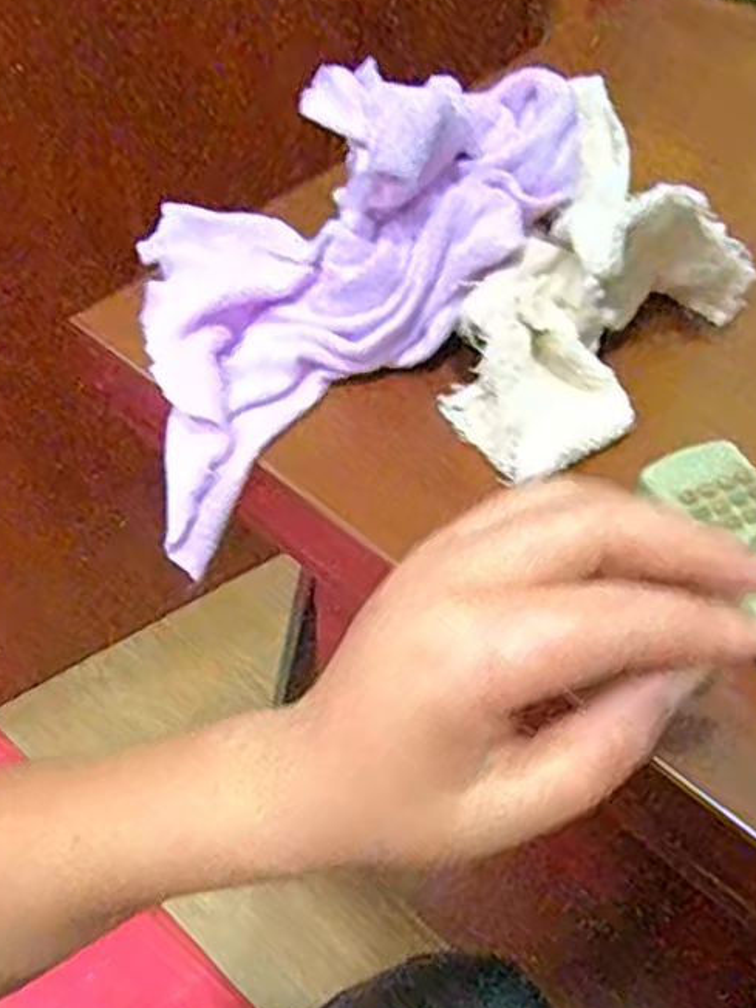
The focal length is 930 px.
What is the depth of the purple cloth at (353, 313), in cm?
39.2
